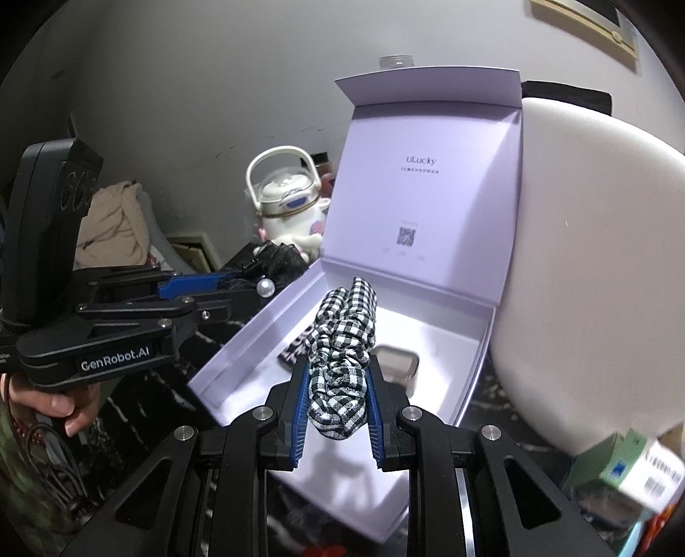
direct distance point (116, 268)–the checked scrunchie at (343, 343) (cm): 17.0
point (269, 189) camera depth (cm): 31.3
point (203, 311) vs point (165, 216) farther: point (165, 216)
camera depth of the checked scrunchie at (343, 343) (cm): 11.8
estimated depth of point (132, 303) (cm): 10.2
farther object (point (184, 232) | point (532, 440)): point (184, 232)
